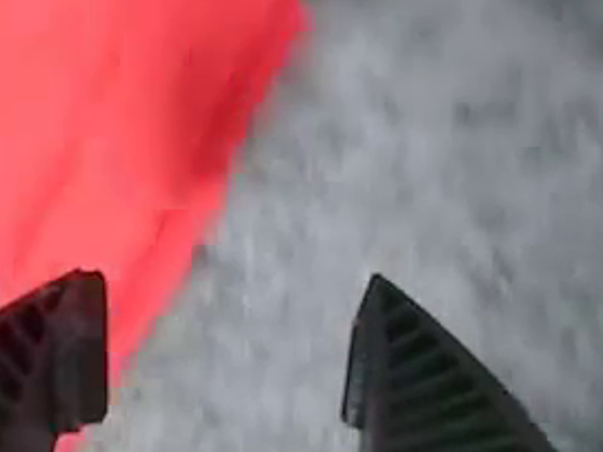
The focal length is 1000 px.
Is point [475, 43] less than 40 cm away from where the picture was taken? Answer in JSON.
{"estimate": true}
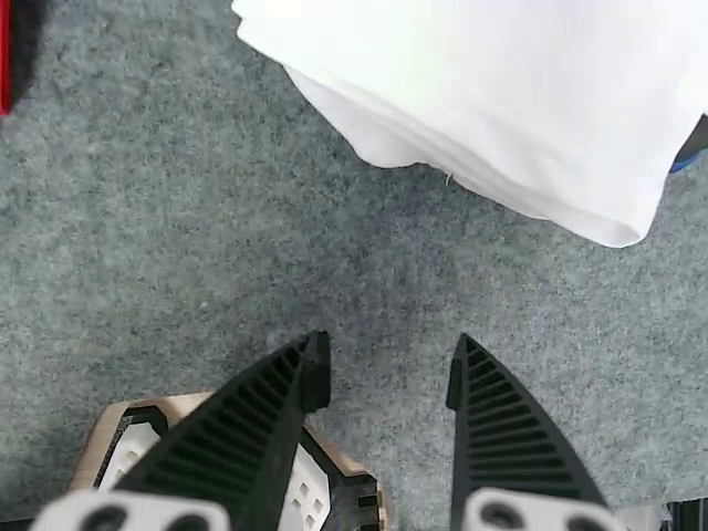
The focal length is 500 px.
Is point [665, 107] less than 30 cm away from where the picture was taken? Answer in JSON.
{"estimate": true}
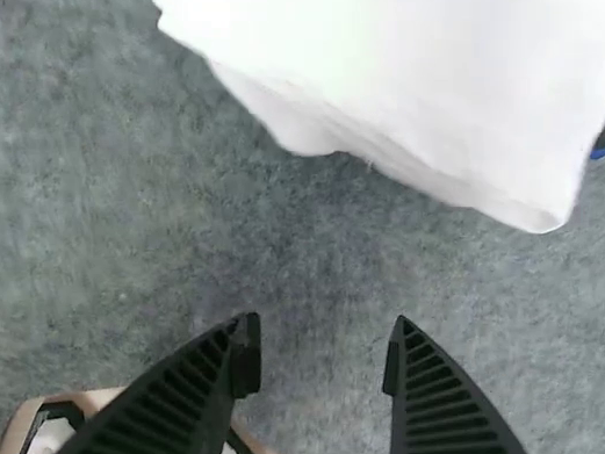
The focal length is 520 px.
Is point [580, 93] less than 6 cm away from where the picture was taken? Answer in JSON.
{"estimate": false}
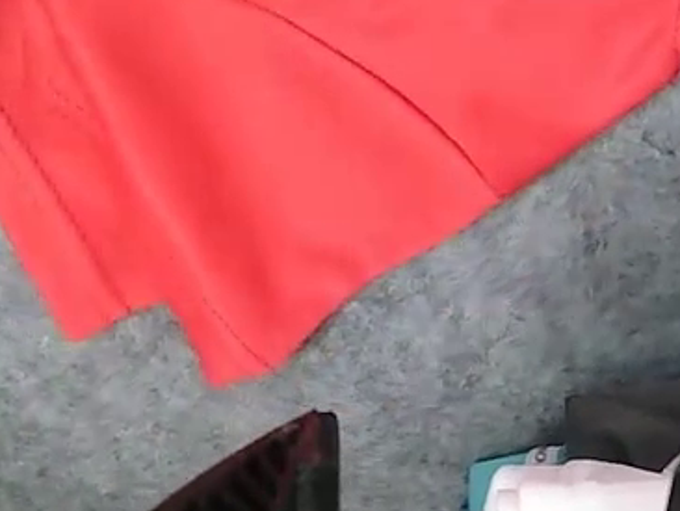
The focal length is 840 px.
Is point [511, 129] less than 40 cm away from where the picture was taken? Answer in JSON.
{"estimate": true}
